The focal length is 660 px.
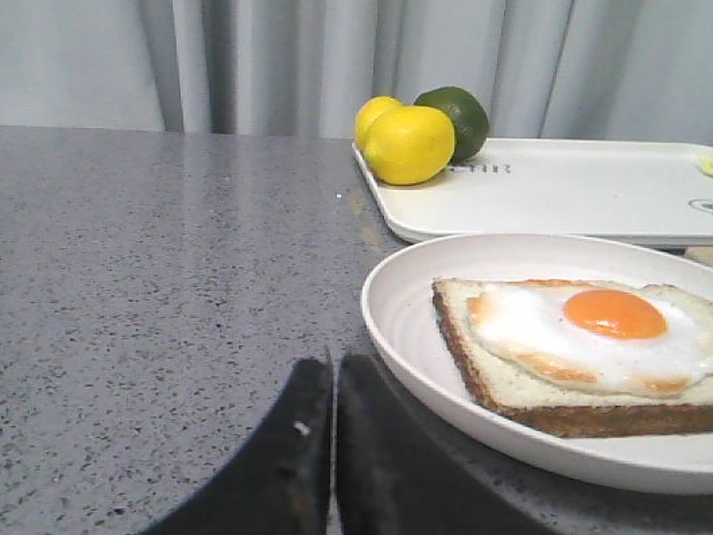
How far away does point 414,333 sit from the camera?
0.313 meters

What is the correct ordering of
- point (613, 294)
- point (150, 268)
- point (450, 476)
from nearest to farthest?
point (450, 476) < point (613, 294) < point (150, 268)

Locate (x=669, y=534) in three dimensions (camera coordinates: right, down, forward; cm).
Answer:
(9.8, 8.4, 21.7)

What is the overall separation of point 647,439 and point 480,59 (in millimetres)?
511

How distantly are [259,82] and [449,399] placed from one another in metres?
0.534

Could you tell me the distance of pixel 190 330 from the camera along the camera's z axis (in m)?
0.312

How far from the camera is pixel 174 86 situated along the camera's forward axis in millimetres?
686

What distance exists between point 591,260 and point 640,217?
16.0cm

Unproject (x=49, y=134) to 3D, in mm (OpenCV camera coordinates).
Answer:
(-301, -131, 637)

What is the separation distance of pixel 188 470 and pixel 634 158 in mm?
584

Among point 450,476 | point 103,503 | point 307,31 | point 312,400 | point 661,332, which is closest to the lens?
point 450,476

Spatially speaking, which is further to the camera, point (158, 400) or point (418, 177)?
point (418, 177)

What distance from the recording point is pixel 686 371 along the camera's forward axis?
264mm

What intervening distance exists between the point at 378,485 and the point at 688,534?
18.3 centimetres

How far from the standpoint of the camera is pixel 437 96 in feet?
1.977

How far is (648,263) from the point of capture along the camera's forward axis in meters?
0.363

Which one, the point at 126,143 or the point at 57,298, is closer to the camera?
the point at 57,298

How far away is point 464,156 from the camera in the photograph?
0.603 meters

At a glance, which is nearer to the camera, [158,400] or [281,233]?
[158,400]

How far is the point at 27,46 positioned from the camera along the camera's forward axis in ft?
2.096

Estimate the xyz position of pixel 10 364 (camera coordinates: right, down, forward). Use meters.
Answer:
(-0.147, 0.041, 0.278)

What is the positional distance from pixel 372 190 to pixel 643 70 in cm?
42.5

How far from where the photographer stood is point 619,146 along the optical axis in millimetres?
683
